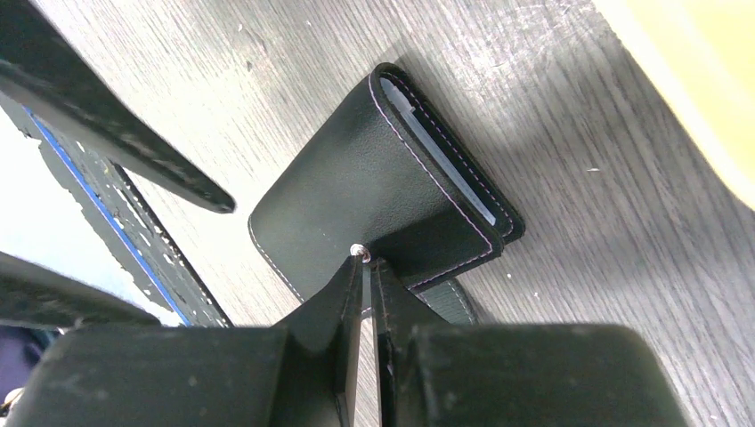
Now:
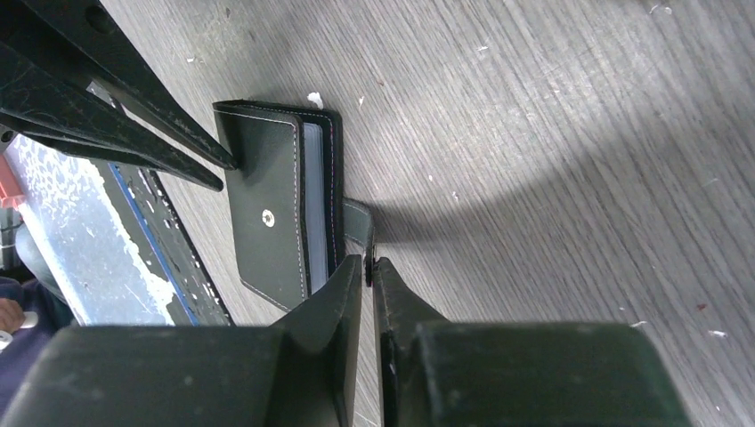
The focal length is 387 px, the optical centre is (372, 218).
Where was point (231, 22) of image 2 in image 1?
[253, 77]
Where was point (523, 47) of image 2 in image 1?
[642, 179]
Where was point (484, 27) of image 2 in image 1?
[597, 150]
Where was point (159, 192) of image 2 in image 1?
[156, 228]
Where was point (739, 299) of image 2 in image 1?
out of view
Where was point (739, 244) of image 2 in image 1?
out of view
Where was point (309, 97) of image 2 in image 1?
hidden
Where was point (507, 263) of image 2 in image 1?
hidden
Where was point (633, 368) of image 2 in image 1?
on the gripper
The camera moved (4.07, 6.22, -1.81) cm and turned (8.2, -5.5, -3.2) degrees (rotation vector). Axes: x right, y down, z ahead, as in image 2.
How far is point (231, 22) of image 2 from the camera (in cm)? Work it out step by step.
Match in image 1: (253, 77)
Lens distortion: small
Without the rotation = (253, 77) rotated by (-8.2, 5.5, 3.2) degrees = (303, 135)
Disparity in y = 135 − 22 = 113 px
Pixels from centre = 135 − 218 = -83 px
Depth = (focal length × move down − pixels from centre × move ahead) / disparity = (387 × 6.22 − (-83) × (-1.81)) / 113 = (2407.14 − 150.23) / 113 = 2256.91 / 113 = 20.0 cm
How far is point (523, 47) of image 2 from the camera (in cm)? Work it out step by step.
Match in image 1: (642, 179)
Lens distortion: small
Without the rotation = (642, 179) rotated by (-8.2, 5.5, 3.2) degrees = (701, 251)
Disparity in y = 251 − 47 = 204 px
Pixels from centre = 251 − 218 = 33 px
Depth = (focal length × move down − pixels from centre × move ahead) / disparity = (387 × 6.22 − 33 × (-1.81)) / 204 = (2407.14 − (-59.73)) / 204 = 2466.87 / 204 = 12.1 cm
